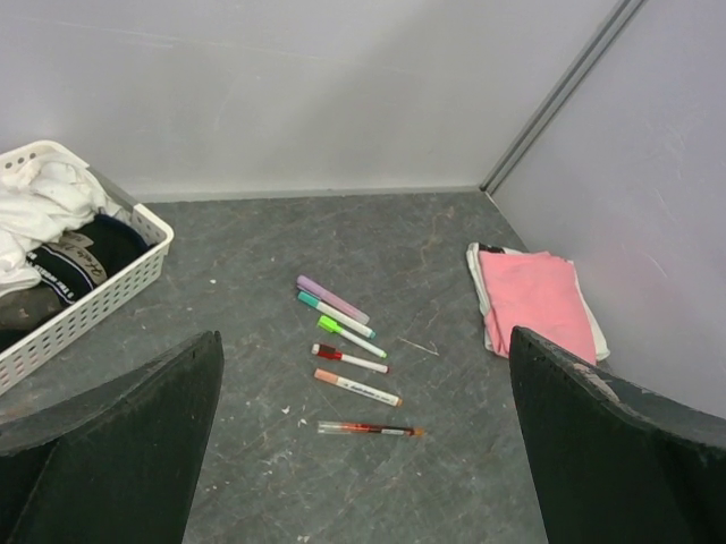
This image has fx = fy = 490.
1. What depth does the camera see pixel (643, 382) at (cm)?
86.4
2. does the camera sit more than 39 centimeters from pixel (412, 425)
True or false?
True.
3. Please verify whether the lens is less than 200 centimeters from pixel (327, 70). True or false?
True.
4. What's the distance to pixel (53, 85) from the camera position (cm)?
55.7
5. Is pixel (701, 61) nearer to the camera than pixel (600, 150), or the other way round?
pixel (701, 61)
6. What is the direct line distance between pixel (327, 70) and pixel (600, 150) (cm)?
52.7
